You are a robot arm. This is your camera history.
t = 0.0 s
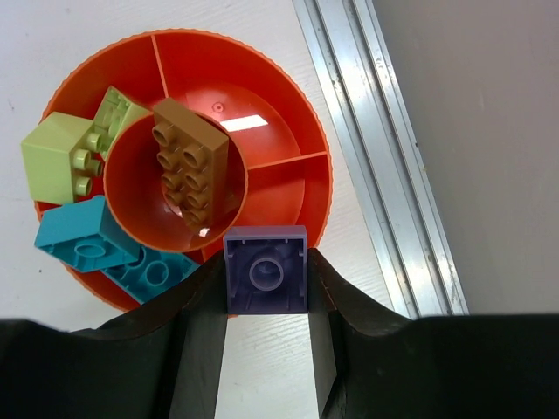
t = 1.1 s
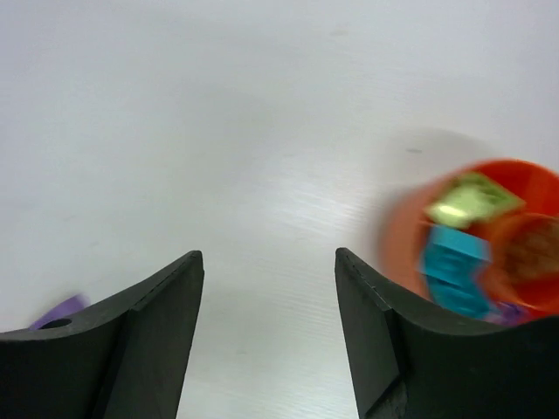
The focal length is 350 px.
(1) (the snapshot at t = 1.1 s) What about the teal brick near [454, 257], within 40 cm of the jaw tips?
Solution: Yep
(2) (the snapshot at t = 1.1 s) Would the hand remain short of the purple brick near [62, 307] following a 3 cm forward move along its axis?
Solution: Yep
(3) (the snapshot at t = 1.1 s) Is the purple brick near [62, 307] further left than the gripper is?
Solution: Yep
